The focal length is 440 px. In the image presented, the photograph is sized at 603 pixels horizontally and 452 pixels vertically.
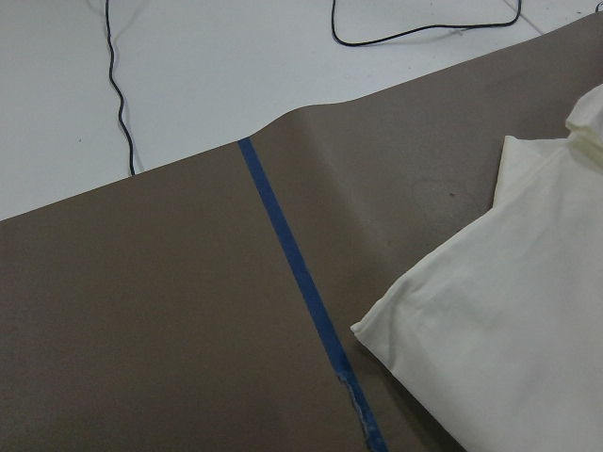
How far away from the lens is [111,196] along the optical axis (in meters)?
0.336

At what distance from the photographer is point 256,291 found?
287 millimetres

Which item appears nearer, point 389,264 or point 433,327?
point 433,327

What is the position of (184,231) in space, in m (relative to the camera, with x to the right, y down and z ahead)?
(-0.085, 0.002, 0.315)

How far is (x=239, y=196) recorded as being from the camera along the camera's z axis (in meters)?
0.326

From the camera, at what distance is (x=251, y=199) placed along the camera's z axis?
12.78 inches

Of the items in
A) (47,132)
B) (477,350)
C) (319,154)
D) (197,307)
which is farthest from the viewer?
(47,132)

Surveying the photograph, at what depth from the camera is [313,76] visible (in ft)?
1.766

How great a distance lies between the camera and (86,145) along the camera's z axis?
0.507 m

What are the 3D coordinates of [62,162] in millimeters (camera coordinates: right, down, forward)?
(-271, -75, 496)

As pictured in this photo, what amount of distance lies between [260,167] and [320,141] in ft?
0.171

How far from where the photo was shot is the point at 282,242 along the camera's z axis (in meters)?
0.304

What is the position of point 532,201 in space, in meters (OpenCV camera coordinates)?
(0.160, -0.019, 0.304)

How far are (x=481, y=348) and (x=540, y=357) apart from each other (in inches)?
1.27

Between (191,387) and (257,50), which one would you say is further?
(257,50)

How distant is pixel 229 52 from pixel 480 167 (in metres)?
0.387

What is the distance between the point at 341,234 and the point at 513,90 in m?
0.196

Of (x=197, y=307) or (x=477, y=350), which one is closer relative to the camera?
(x=477, y=350)

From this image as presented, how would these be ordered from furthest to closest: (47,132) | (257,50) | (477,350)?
(257,50) → (47,132) → (477,350)

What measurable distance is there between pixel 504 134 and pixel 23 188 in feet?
1.589

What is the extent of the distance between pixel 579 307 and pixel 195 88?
0.466 meters

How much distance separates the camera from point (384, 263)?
289 millimetres

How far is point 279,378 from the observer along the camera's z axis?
0.258 metres
